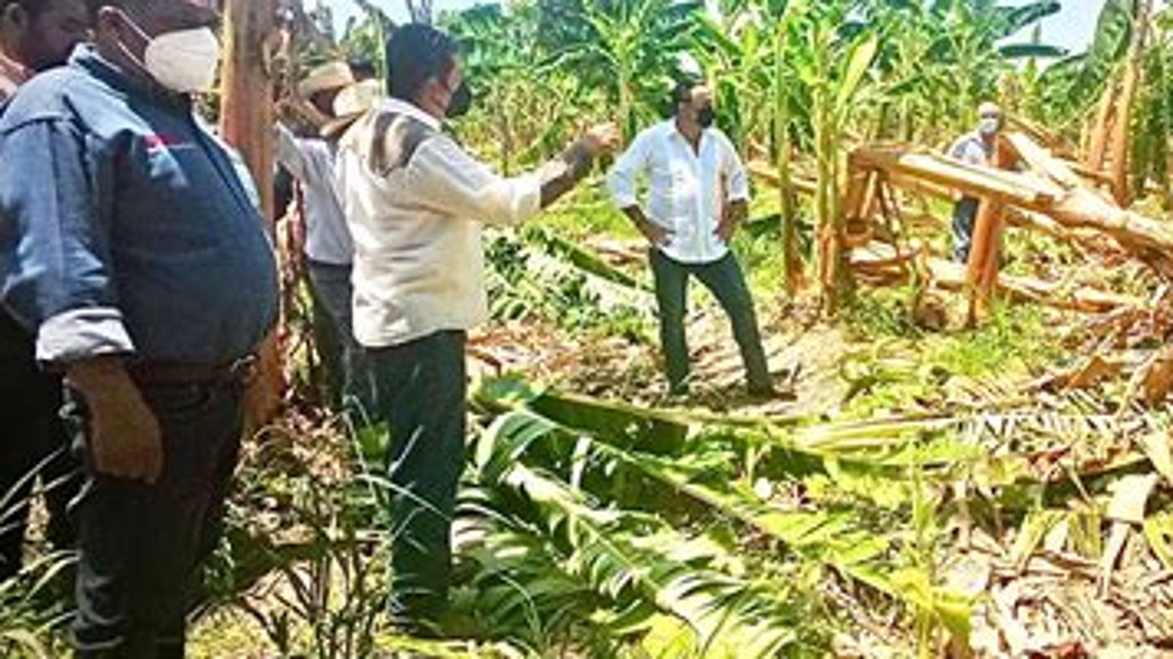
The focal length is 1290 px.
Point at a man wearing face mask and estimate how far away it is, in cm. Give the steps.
Pixel: (429, 288)
Edges: (410, 630), (436, 31)
Apparent size = sqrt((436 - 410)**2 + (630 - 31)**2) = 600 px
Real size ~ 163.2 cm
Depth = focal length * real size / apparent size = 1290 * 163.2 / 600 = 350.9 cm
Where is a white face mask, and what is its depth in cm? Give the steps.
Pixel: (182, 57)
Edges: (120, 11), (215, 70)
Apparent size = sqrt((215 - 120)**2 + (70 - 11)**2) = 112 px
Real size ~ 24.9 cm
Depth = focal length * real size / apparent size = 1290 * 24.9 / 112 = 286.8 cm
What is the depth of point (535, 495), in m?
3.812
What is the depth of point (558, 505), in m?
3.737
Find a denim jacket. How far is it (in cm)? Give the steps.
Pixel: (126, 222)
Edges: (24, 87), (228, 360)
Apparent size = sqrt((228 - 24)**2 + (360 - 87)**2) = 341 px
Real size ~ 73.1 cm
Depth = focal length * real size / apparent size = 1290 * 73.1 / 341 = 276.5 cm
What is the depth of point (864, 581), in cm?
348.7
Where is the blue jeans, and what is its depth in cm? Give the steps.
Pixel: (423, 466)
Edges: (420, 627), (423, 337)
Apparent size = sqrt((423 - 420)**2 + (627 - 337)**2) = 290 px
Real size ~ 79.4 cm
Depth = focal length * real size / apparent size = 1290 * 79.4 / 290 = 353.2 cm
